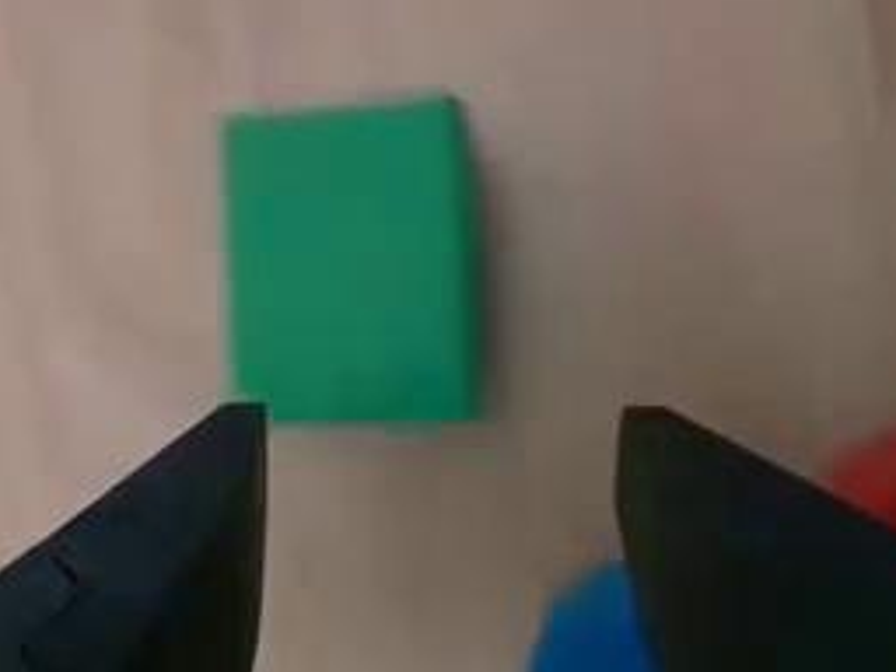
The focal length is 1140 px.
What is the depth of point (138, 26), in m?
0.164
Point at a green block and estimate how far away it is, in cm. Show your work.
Location: (348, 260)
Edges: (355, 106), (355, 425)
Apparent span = 425 - 106 = 319 px
Actual span ≈ 3.7 cm
Distance from the camera = focal length × actual span / apparent span = 1140 × 3.7 / 319 = 13.2 cm
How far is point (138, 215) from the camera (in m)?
0.162
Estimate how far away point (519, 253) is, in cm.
14.9
